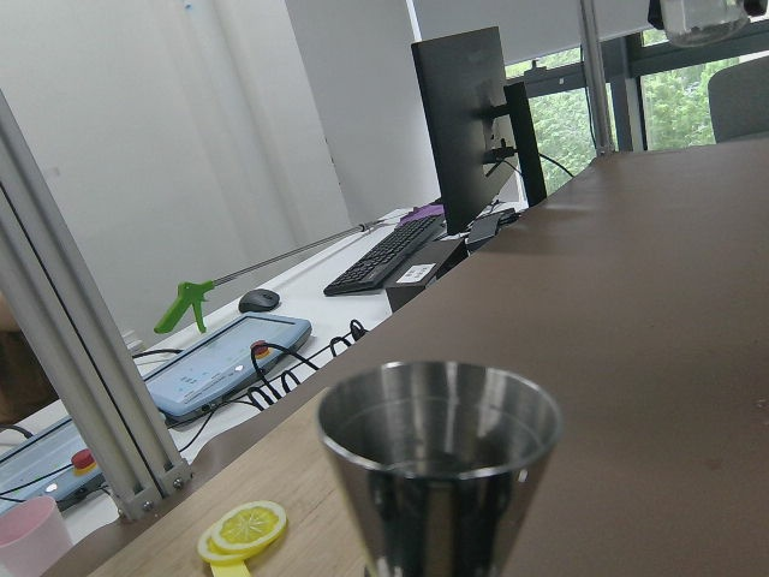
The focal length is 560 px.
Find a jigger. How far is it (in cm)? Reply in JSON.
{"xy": [439, 447], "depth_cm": 12.7}
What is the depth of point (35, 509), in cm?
63.7
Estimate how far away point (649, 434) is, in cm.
44.9
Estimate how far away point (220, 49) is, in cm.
238.3
